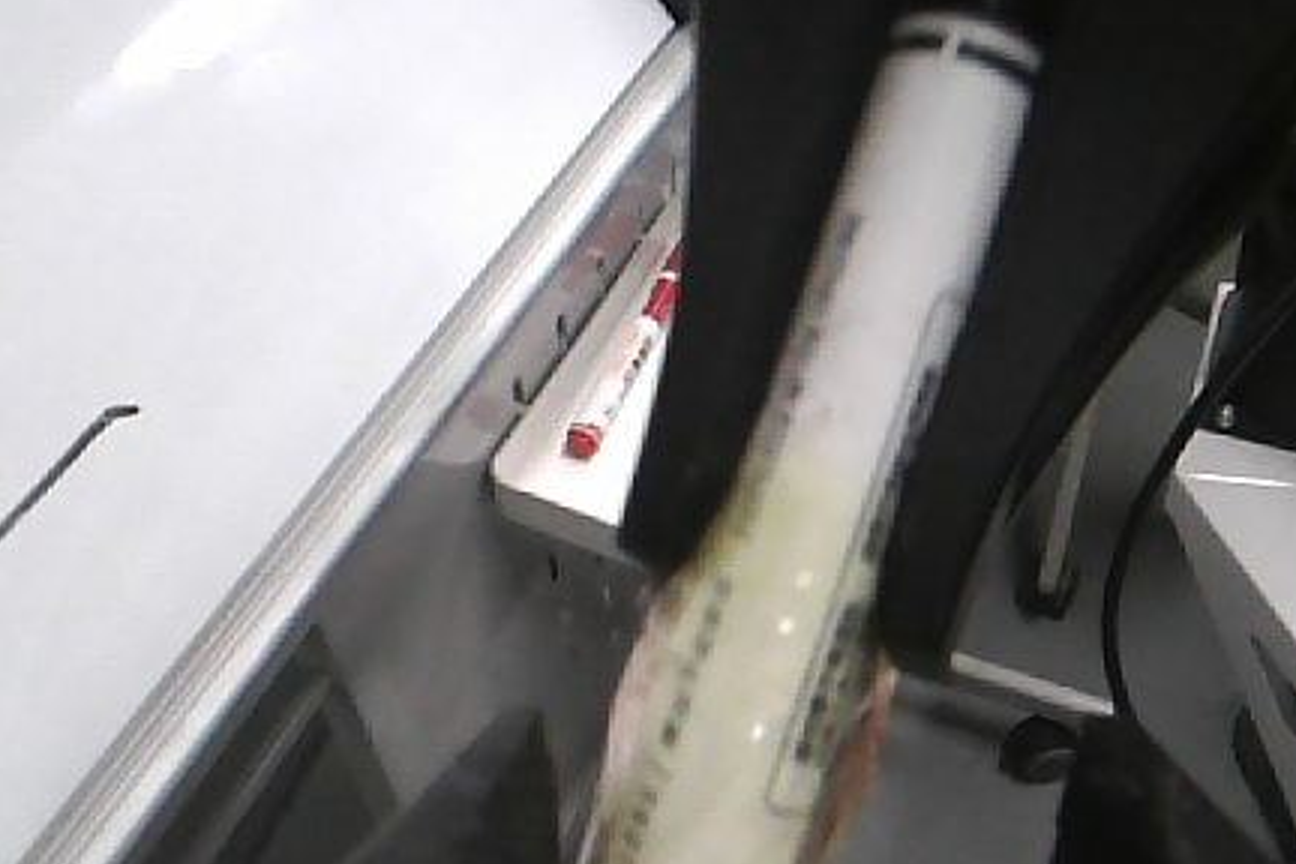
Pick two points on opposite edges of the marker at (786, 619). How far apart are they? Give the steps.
Real span ≈ 1.7 cm
Edge pixels: (675, 574), (881, 657)
Span in the image = sqrt((881 - 675)^2 + (657 - 574)^2) = 222 px
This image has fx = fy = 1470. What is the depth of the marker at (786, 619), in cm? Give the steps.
Depth = focal length * real span / span in the image = 1470 * 1.7 / 222 = 11.3 cm
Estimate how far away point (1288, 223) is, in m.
0.453
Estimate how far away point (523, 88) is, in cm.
51.6
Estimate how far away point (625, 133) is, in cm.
54.9
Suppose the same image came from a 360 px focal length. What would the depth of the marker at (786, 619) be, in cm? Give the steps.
Depth = focal length * real span / span in the image = 360 * 1.7 / 222 = 2.8 cm
